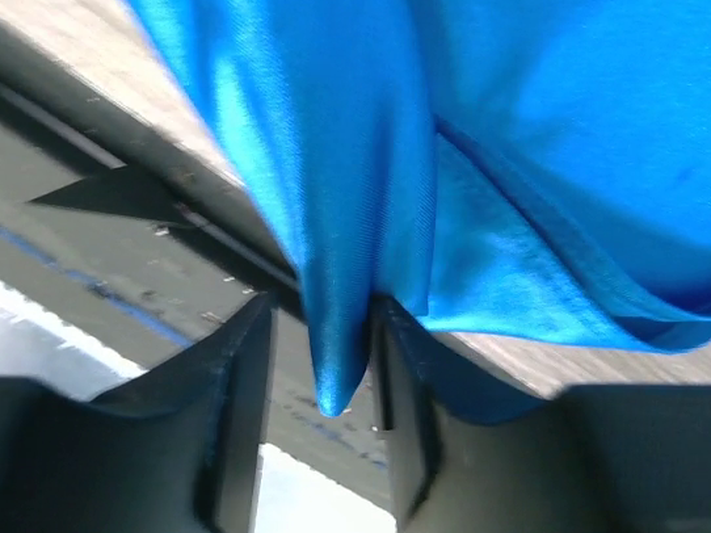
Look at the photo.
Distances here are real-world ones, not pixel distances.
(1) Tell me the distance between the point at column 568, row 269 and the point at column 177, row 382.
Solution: 94 mm.
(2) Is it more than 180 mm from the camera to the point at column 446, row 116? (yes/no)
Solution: No.
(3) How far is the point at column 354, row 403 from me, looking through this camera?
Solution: 229 mm.
